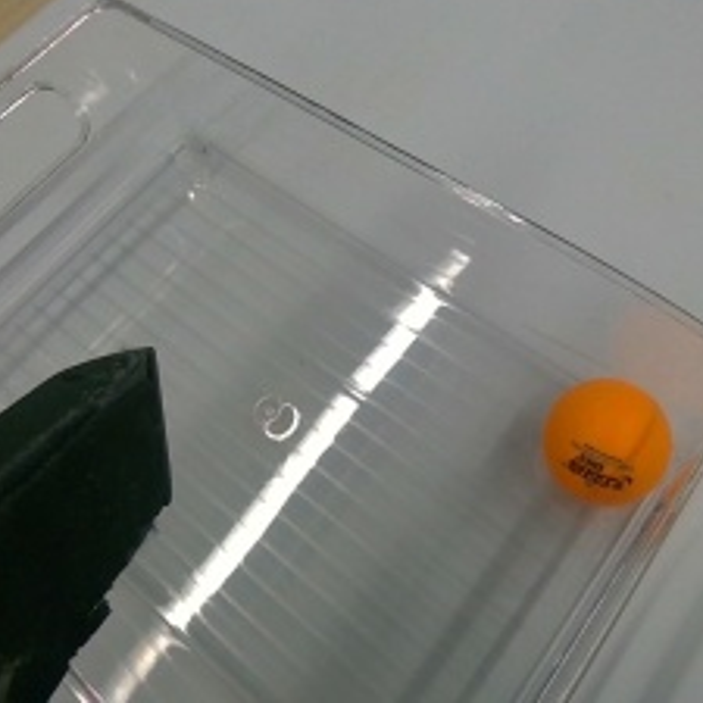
Which lateral direction should the tray at column 145, row 204 be displaced in so that it is horizontally centred in the frame, the camera remaining stationary? Answer: Right
Is the orange ball at column 604, row 429 over 3 inches wide? (yes/no) Answer: No
Across the image, toward the tray at column 145, row 204, which way does the orange ball at column 604, row 429 need to go? Left or right? Answer: Left
If the orange ball at column 604, row 429 is the reference, is the tray at column 145, row 204 closer to the camera or farther away? Answer: Farther
Is the orange ball at column 604, row 429 located up or down from the tray at column 145, row 204, as seen in the picture? Answer: Down
